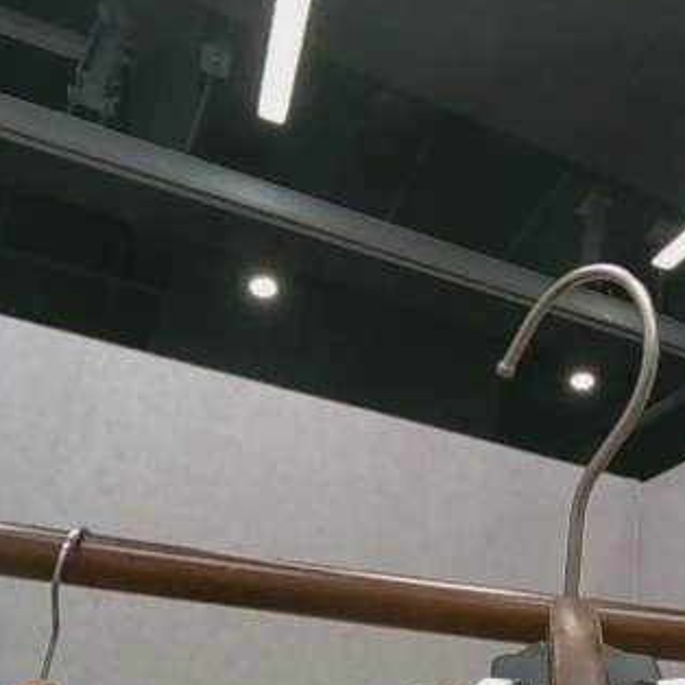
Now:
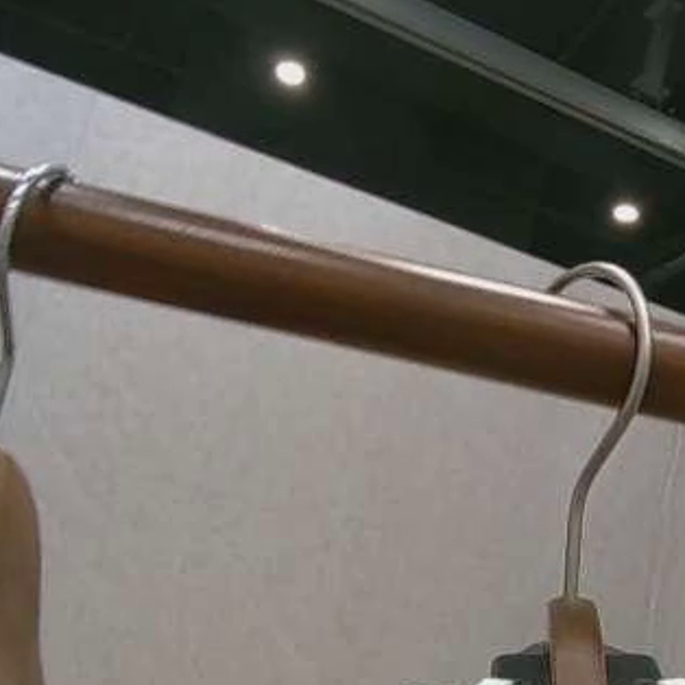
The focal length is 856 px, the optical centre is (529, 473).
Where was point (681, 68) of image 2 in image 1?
[615, 253]
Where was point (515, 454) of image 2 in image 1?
hidden
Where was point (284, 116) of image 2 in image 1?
[259, 328]
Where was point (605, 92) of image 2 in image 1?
[548, 281]
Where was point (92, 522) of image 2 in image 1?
out of view
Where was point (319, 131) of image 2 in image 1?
[291, 338]
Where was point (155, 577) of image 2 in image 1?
out of view
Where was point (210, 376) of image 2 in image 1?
hidden
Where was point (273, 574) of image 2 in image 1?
out of view
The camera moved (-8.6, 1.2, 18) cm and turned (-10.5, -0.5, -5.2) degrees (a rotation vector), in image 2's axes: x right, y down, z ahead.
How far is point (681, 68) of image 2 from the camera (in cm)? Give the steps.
In image 1: (615, 253)
Lens distortion: small
Corrected for the turn = (615, 253) rotated by (10.5, 0.5, 5.2) degrees = (657, 85)
Parallax in x = 657 - 681 = -24 px
Pixels from centre = 657 - 529 = 128 px
Depth = (focal length * move right - pixels from centre * move ahead) / parallax = (856 * (-8.6) - 128 * 18) / (-24) = (-7361.6 - 2304) / (-24) = -9665.6 / (-24) = 402.7 cm
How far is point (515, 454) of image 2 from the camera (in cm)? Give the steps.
In image 1: hidden, so can't triangulate
Depth by eye ≈ 204.3 cm
